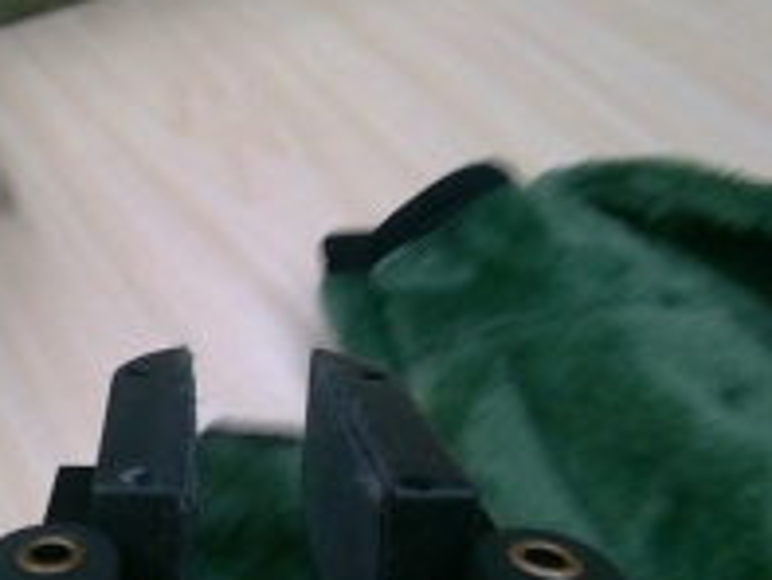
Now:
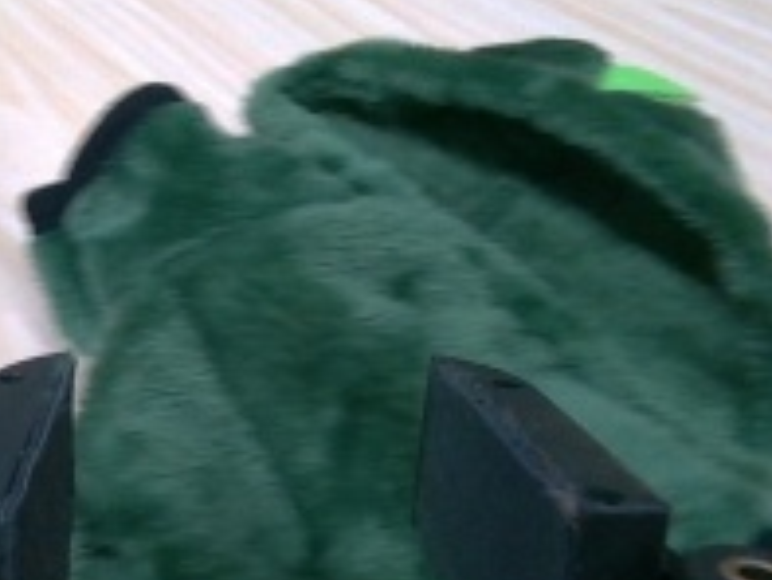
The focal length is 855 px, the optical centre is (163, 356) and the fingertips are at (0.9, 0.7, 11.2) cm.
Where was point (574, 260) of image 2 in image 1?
out of view
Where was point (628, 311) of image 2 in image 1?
out of view
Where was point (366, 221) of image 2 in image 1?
[700, 330]
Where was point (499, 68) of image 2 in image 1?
out of view
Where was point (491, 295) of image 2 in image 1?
out of view
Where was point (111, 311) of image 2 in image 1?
[425, 366]
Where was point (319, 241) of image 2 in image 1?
[658, 340]
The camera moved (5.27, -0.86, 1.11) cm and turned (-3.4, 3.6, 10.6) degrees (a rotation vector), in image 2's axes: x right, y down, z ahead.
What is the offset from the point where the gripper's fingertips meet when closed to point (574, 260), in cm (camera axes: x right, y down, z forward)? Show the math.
Match in image 1: out of view, so can't triangulate
Depth ≈ 19.1 cm
Right of the camera = (x - centre x) × depth / focal length = (574 - 163) × 19.1 / 855 = 9.2 cm
Down from the camera = (y - centre y) × depth / focal length = (260 - 356) × 19.1 / 855 = -2.1 cm
From the fingertips = (right, down, depth) - fingertips = (9.2, -2.1, 19.1) - (0.9, 0.7, 11.2) = (8.3, -2.8, 7.9) cm
If I closed now, would that point be between the fingertips? no
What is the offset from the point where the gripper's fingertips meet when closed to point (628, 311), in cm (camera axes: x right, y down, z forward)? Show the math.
Match in image 1: out of view, so can't triangulate
Depth ≈ 18.5 cm
Right of the camera = (x - centre x) × depth / focal length = (628 - 163) × 18.5 / 855 = 10.1 cm
Down from the camera = (y - centre y) × depth / focal length = (311 - 356) × 18.5 / 855 = -1.0 cm
From the fingertips = (right, down, depth) - fingertips = (10.1, -1.0, 18.5) - (0.9, 0.7, 11.2) = (9.2, -1.7, 7.3) cm
If I closed now, would that point be between the fingertips? no
